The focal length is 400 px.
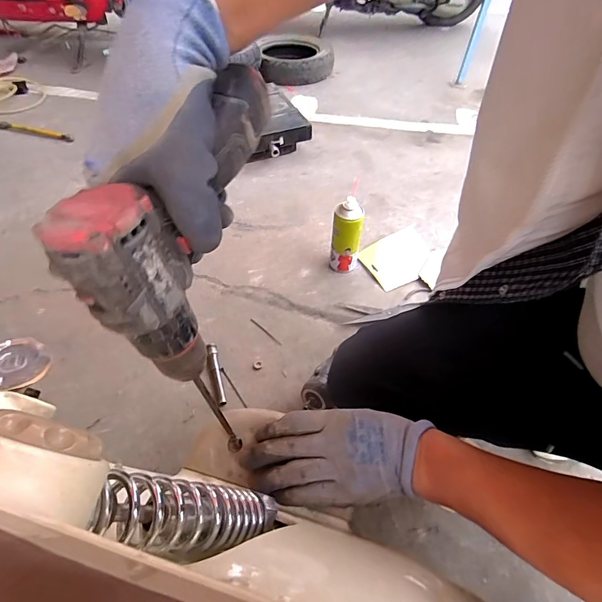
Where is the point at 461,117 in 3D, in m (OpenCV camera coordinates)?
(0.557, -0.638, 1.372)

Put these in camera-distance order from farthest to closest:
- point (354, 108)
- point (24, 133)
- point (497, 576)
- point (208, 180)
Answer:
point (354, 108)
point (24, 133)
point (497, 576)
point (208, 180)

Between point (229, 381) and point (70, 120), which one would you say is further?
point (70, 120)

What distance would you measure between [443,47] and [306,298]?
1.364 meters

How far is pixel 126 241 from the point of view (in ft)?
0.669

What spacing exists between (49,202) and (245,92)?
100.1cm

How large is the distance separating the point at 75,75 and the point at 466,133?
1467 mm

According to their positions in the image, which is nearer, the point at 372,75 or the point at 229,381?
the point at 229,381

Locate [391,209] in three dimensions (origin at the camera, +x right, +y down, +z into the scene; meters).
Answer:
(0.245, -0.248, 1.072)

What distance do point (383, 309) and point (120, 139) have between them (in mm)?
695

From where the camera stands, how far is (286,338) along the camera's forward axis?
2.639ft

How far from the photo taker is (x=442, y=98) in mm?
1484

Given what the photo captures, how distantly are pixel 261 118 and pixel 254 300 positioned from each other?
1.949ft

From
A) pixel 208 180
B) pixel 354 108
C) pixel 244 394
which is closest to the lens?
pixel 208 180

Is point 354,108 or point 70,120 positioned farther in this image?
point 354,108

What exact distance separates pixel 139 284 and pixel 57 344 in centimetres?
67.4

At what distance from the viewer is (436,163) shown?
120.6cm

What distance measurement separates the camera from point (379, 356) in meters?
0.563

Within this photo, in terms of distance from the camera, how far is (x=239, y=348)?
0.786 meters

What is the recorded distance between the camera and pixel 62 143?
125.6cm

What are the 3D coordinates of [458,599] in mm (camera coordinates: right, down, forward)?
(123, 233, 308)

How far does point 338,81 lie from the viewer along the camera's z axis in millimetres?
1561

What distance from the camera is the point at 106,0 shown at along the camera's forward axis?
1.499 m
